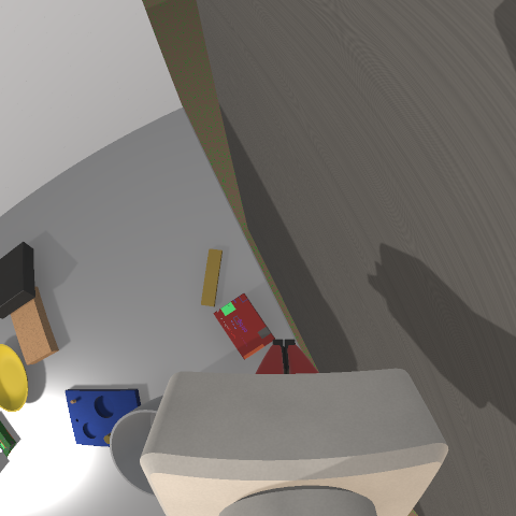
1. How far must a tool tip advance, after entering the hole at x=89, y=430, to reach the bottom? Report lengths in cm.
0.5
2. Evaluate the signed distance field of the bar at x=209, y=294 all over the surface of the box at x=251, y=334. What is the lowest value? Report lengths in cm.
0.8
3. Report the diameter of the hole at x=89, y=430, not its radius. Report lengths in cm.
2.5
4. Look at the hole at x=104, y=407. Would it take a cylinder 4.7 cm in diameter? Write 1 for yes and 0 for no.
0
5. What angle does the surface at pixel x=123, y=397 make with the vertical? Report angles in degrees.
90
